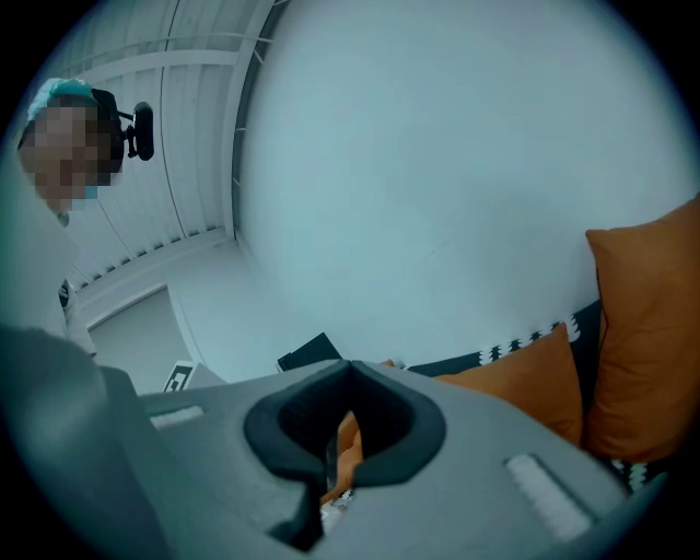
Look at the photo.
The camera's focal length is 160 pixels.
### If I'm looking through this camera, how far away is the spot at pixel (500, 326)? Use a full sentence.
The distance between the lens and the spot at pixel (500, 326) is 39.9 cm.

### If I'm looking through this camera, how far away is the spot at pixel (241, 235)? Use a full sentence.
The distance between the lens and the spot at pixel (241, 235) is 184.2 cm.

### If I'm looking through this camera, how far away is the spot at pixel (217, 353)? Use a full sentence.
The distance between the lens and the spot at pixel (217, 353) is 129.5 cm.

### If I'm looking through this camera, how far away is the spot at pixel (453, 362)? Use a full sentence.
The distance between the lens and the spot at pixel (453, 362) is 53.1 cm.

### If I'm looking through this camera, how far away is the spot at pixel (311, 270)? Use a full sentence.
The distance between the lens and the spot at pixel (311, 270) is 100.3 cm.

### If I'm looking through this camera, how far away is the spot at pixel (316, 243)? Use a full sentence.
The distance between the lens and the spot at pixel (316, 243) is 86.1 cm.

